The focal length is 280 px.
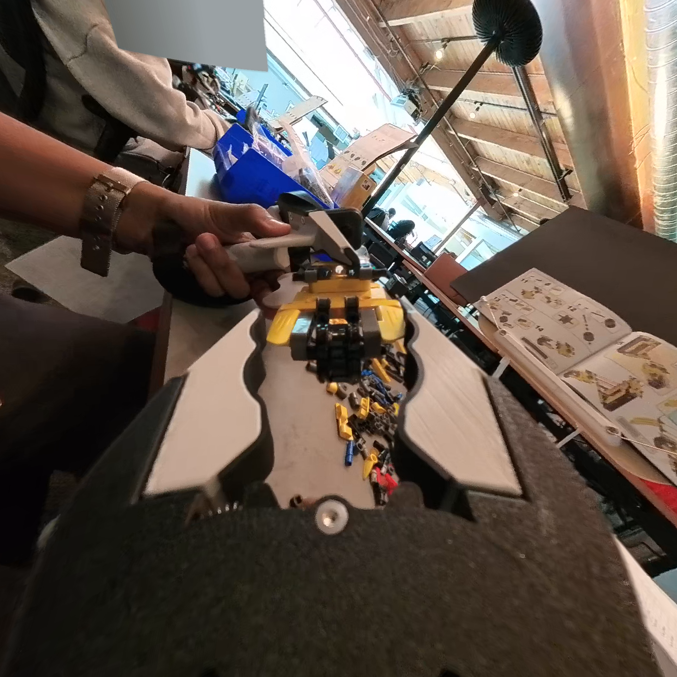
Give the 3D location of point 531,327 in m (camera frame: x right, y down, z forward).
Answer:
(0.321, -0.019, 0.474)

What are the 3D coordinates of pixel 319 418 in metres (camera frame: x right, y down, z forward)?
(-0.016, 0.068, 0.242)

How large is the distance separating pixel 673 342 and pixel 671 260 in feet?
0.490

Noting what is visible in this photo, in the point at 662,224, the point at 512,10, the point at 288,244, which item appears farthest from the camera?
the point at 662,224

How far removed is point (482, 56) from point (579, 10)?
1.358 meters

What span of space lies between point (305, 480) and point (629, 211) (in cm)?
523.1

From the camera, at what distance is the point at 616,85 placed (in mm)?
2406

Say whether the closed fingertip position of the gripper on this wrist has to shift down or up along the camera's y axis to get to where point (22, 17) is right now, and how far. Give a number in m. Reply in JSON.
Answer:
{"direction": "up", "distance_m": 0.663}

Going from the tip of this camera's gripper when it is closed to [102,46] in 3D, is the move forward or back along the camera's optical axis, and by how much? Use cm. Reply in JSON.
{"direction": "forward", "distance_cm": 47.6}

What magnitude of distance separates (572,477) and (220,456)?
0.080m

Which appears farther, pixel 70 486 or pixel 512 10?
pixel 512 10

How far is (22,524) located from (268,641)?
36.4cm

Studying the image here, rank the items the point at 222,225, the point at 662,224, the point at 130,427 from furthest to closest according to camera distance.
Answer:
1. the point at 662,224
2. the point at 222,225
3. the point at 130,427

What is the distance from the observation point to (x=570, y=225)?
1.800 feet

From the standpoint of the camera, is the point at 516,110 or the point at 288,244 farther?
the point at 516,110

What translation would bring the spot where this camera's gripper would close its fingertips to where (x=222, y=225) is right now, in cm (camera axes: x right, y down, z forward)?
(-9.2, -7.5, 7.3)

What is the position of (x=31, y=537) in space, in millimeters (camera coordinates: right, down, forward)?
(-280, 182, 259)

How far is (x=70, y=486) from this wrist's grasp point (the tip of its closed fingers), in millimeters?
813

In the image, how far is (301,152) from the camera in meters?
0.558

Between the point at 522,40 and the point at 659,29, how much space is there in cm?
112.7

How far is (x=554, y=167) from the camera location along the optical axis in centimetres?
437.0

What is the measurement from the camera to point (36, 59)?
64.6 cm

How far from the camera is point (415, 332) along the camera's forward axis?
0.380 feet

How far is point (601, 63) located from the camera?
7.374 feet

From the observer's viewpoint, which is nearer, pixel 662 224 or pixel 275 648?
pixel 275 648

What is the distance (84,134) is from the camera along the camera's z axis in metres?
0.772

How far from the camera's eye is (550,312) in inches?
18.59
